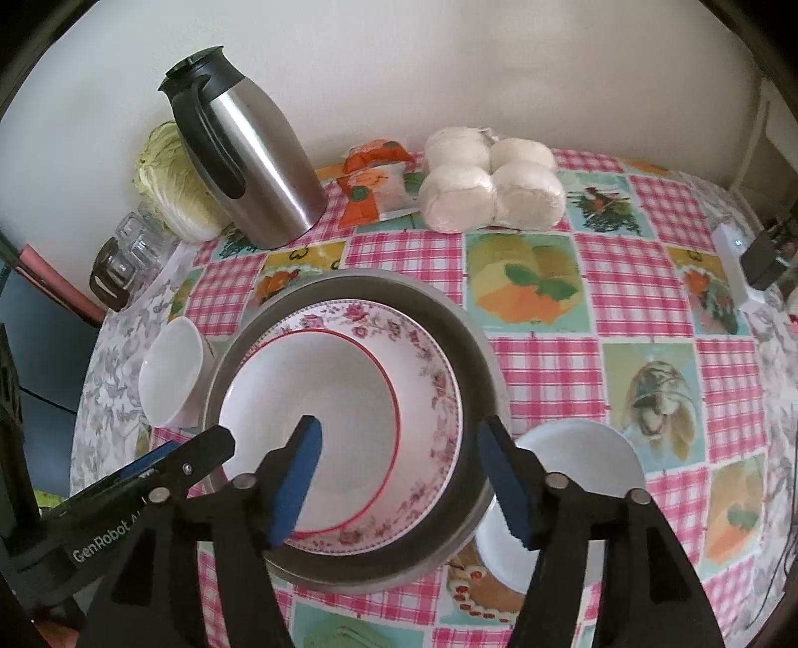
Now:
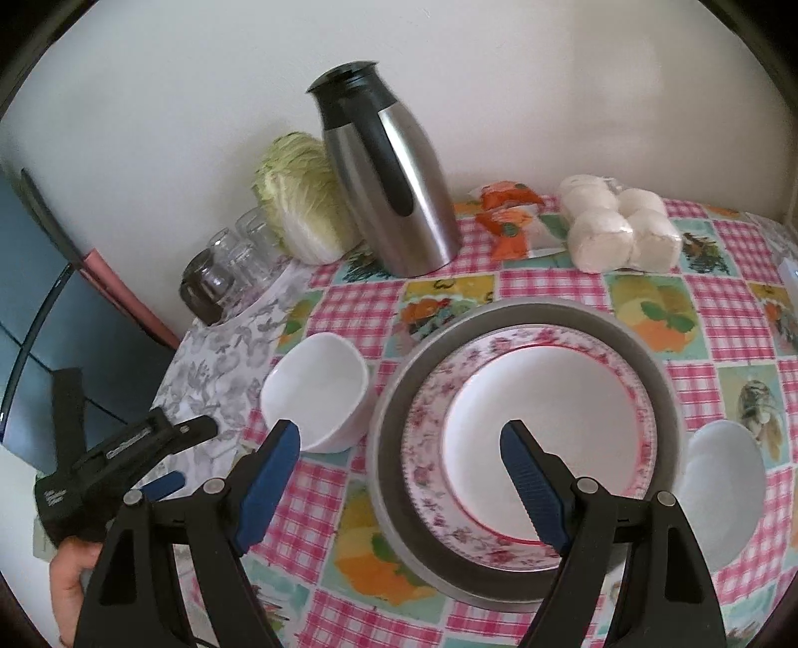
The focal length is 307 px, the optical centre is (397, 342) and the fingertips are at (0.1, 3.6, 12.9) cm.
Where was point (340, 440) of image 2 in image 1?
[188, 416]
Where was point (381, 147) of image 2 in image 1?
[205, 139]
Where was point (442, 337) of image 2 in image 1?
[258, 317]
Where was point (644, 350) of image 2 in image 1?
[475, 325]
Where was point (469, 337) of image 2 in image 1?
[284, 315]
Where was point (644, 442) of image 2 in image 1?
[449, 435]
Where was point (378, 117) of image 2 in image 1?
[208, 106]
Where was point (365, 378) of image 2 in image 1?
[201, 359]
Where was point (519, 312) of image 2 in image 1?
[331, 287]
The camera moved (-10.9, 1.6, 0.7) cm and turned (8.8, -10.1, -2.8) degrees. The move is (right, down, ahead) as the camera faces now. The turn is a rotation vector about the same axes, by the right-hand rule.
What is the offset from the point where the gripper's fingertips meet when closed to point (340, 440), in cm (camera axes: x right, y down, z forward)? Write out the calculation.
In image 1: (188, 416)
Lens distortion: too large to triangulate
Estimated depth ~ 25.4 cm
Right of the camera ~ -4.9 cm
Down from the camera ~ 8.5 cm
Offset = (right, down, depth) - fingertips = (-4.9, 8.5, 25.4) - (0.1, 3.6, 12.9) = (-5.0, 4.9, 12.5) cm
Would closing now pinch that exact spot? no
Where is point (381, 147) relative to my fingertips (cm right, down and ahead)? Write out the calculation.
In image 1: (205, 139)
Lens distortion: too large to triangulate
Estimated depth ~ 22.1 cm
Right of the camera ~ -1.3 cm
Down from the camera ~ -16.4 cm
Offset = (right, down, depth) - fingertips = (-1.3, -16.4, 22.1) - (0.1, 3.6, 12.9) = (-1.4, -20.0, 9.2) cm
Would closing now pinch that exact spot? no
